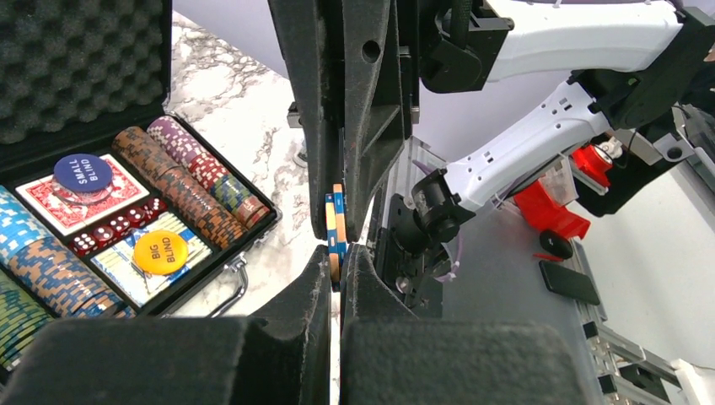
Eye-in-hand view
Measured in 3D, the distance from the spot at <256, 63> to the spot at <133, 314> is 525 millimeters.
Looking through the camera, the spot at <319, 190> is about 157 millimeters away.
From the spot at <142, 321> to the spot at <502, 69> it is 324 millimeters.
